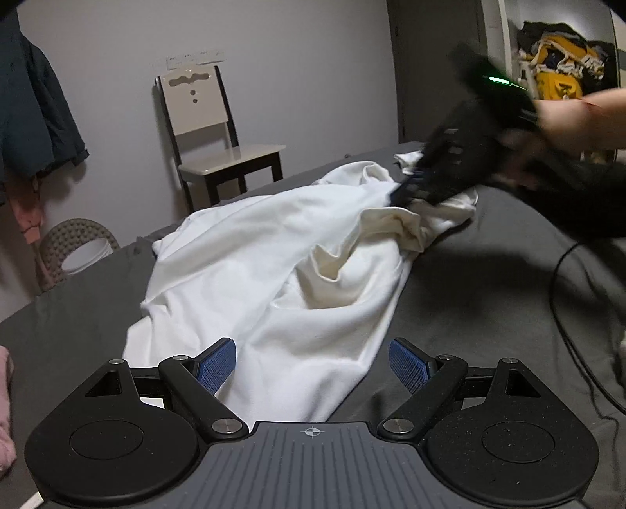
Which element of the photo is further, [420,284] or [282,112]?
[282,112]

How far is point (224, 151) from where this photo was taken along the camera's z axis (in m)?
1.40

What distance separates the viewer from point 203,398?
0.07 m

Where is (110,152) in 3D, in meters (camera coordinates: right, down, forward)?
(-0.980, -0.584, 1.088)

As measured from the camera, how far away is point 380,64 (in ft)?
6.26

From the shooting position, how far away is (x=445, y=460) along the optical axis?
4.6 centimetres

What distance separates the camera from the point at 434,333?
8.12 inches

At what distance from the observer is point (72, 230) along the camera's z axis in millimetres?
1065

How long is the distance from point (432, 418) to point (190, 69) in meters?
1.65

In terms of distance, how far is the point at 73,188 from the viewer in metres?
1.02

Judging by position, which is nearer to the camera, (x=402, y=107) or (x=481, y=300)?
(x=481, y=300)

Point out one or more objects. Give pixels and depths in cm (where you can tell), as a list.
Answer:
- white garment (274, 266)
- chair (219, 137): 142.8 cm
- dark grey bed (470, 298): 23.1 cm
- woven basket (74, 251)

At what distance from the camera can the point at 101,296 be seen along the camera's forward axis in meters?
0.30

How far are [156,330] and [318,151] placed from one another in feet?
6.31

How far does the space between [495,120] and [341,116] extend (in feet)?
6.64

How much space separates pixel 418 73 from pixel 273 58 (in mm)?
1249

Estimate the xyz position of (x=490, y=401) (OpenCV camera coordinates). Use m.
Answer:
(0.048, 0.035, 0.062)
